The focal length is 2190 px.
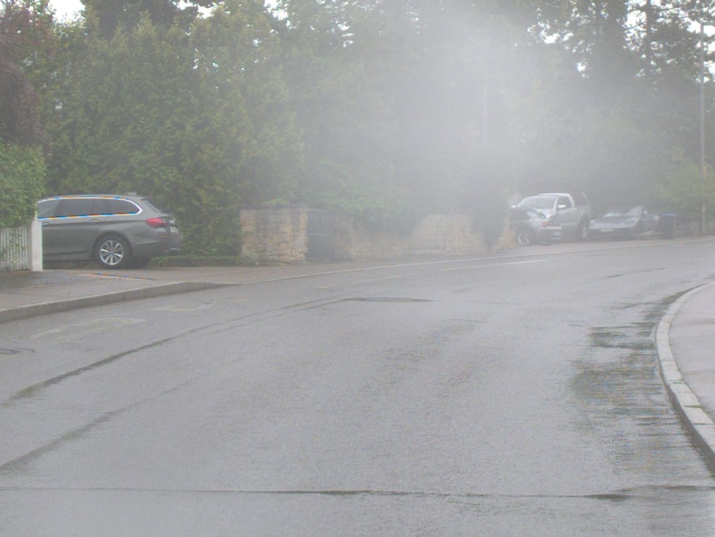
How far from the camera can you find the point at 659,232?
78010 mm

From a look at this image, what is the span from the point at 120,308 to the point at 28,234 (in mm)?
7326

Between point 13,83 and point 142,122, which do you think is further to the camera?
point 142,122

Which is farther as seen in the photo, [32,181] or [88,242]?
[88,242]

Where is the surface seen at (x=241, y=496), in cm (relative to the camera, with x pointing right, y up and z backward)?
(-61, -119, -1144)

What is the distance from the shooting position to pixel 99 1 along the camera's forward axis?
54247 mm

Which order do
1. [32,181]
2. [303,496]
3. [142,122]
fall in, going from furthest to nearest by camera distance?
[142,122], [32,181], [303,496]

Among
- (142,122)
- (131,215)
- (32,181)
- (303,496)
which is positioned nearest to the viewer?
(303,496)

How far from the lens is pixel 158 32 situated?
4839 centimetres

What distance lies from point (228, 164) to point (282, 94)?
1.93 meters

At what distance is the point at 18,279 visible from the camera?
2998 centimetres

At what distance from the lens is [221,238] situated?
4760 cm

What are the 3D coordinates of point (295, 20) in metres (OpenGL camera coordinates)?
(-1.57, 6.24, -55.30)

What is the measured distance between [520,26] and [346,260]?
8.63m

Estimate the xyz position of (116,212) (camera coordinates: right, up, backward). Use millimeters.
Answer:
(-4645, 1072, -41928)

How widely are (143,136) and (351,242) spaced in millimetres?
6004

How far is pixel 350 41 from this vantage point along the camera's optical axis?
181 feet

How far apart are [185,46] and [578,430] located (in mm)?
34388

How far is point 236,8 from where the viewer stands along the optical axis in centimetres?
4793

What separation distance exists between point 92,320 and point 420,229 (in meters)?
29.9

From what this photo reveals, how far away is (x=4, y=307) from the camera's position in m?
24.8

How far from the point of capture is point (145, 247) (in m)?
41.8

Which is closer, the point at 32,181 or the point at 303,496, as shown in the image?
the point at 303,496
